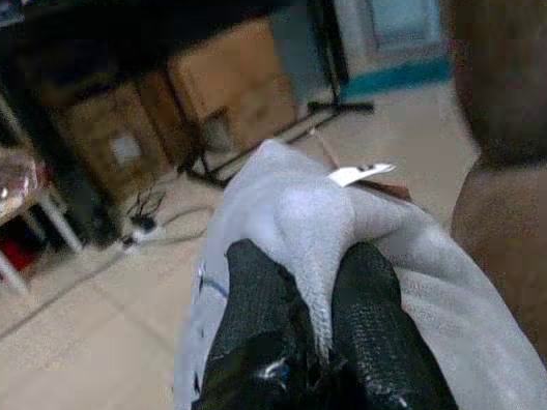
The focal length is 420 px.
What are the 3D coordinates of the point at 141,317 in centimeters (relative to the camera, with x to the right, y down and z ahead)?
(-30.6, 26.2, 96.3)

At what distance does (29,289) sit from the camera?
126.8 cm

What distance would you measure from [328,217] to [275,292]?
18 mm

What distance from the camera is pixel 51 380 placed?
2.903 ft

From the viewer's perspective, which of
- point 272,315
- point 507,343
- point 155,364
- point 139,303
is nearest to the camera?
point 272,315

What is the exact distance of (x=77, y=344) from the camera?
37.73 inches

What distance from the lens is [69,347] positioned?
0.956 metres

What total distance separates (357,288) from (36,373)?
1071mm

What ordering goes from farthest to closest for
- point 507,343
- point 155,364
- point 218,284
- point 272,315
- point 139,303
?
1. point 139,303
2. point 155,364
3. point 218,284
4. point 507,343
5. point 272,315

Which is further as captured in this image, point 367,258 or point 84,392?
point 84,392

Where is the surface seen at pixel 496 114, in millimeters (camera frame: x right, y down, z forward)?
(181, -73, 338)

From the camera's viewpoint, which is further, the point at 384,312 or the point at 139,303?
the point at 139,303

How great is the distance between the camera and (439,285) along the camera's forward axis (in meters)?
0.111

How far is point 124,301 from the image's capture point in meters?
1.039

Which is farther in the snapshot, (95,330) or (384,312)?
(95,330)

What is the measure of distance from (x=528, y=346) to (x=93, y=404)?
0.881 m

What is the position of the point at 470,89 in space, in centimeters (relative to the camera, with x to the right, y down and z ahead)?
(16.1, -9.4, 34.2)

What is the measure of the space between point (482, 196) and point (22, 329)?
1163mm

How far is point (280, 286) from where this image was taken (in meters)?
0.068

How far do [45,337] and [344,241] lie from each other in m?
1.156

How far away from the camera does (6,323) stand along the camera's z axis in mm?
1141

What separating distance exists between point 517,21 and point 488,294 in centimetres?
25.9

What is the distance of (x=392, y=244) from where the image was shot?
10.7 cm
